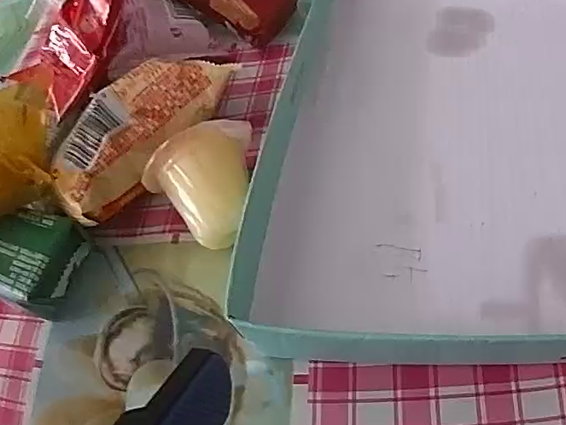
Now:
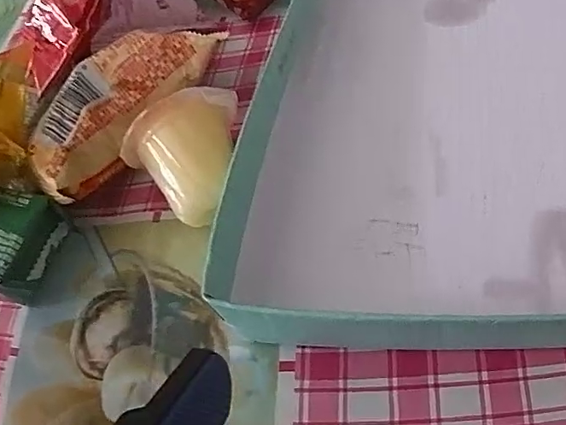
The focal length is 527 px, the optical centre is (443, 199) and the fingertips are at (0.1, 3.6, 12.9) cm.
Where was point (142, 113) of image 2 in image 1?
[163, 143]
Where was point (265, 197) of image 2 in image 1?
[279, 223]
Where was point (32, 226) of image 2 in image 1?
[56, 246]
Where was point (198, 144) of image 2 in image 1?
[216, 173]
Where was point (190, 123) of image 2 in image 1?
[209, 153]
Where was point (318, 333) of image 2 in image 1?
[328, 350]
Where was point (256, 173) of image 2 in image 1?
[271, 200]
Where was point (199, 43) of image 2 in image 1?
[214, 73]
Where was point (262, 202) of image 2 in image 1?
[277, 227]
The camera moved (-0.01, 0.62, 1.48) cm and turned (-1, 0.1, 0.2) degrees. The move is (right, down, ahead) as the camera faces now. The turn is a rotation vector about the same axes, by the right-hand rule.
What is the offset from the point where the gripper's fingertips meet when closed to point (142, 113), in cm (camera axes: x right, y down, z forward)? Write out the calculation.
In image 1: (163, 143)
Lens distortion: too large to triangulate
Estimated depth: about 15.8 cm
Right of the camera: about -10.3 cm
Down from the camera: about -3.0 cm
From the fingertips = (right, down, depth) - fingertips = (-10.3, -3.0, 15.8) - (0.1, 3.6, 12.9) = (-10.4, -6.6, 2.9) cm
If I closed now, would that point be between the fingertips? no
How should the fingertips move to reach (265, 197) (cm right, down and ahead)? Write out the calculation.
In image 1: (279, 223)
Lens distortion: small
Corrected for the turn = (279, 223) rotated by (1, -0.1, -0.2) degrees = (278, 214)
Disparity in y = 214 - 197 = 17 px
Pixels from centre = 214 - 199 = 15 px
Depth = (focal length * move down - pixels from centre * move ahead) / disparity = (527 * 0.62 - 15 * 1.48) / 17 = (326.74 - 22.2) / 17 = 304.54 / 17 = 17.9 cm
Right of the camera: about -6.3 cm
Down from the camera: about -0.1 cm
From the fingertips = (right, down, depth) - fingertips = (-6.3, -0.1, 17.9) - (0.1, 3.6, 12.9) = (-6.4, -3.7, 5.0) cm
If I closed now, would that point be between the fingertips? no
